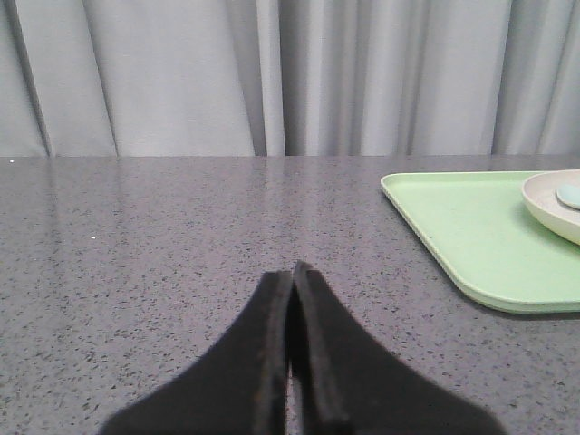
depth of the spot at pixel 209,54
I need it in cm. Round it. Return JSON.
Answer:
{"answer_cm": 60}
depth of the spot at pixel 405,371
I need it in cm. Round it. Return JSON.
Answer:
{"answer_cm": 7}
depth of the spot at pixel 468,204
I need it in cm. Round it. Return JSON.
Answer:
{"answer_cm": 46}
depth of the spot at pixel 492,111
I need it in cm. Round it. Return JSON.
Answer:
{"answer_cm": 64}
